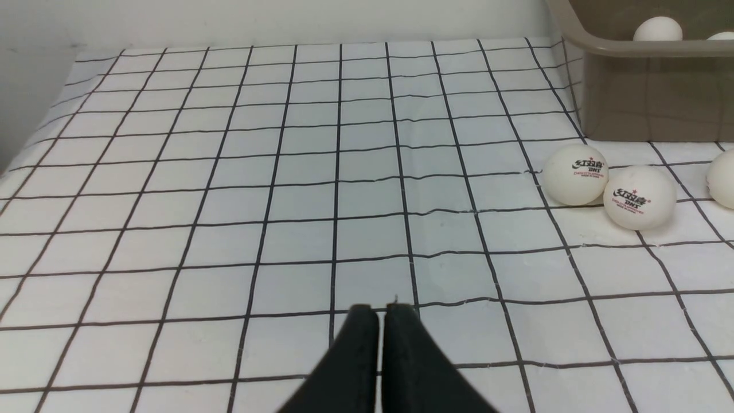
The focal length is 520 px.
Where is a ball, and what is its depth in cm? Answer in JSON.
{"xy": [577, 170], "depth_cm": 32.1}
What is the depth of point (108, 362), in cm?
26.5
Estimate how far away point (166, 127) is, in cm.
43.4
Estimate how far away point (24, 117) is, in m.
0.620
